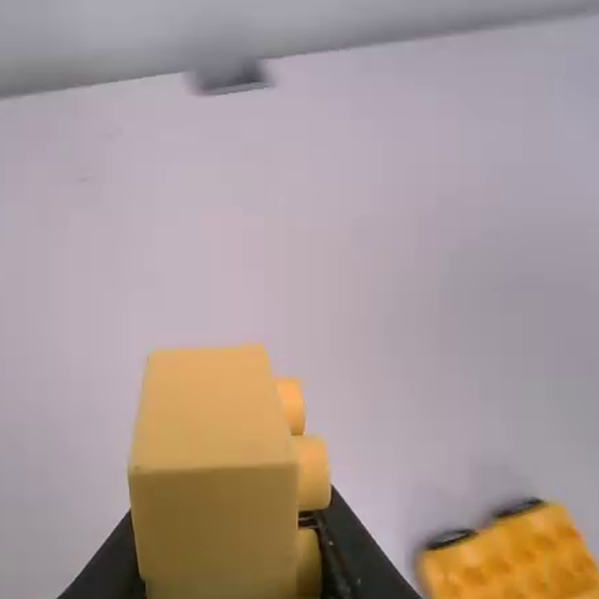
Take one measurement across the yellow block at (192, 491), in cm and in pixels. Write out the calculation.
Real size: about 1.9 cm
Edge pixels: (131, 491), (296, 491)
Size in the image = 296 - 131 = 165 px
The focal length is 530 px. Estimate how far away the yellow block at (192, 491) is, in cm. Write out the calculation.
Depth = focal length * real size / size in the image = 530 * 1.9 / 165 = 6.1 cm
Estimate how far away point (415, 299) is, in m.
0.361
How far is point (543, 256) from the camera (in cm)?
39.6
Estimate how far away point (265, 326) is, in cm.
33.3
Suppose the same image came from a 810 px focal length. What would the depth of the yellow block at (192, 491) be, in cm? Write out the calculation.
Depth = focal length * real size / size in the image = 810 * 1.9 / 165 = 9.3 cm
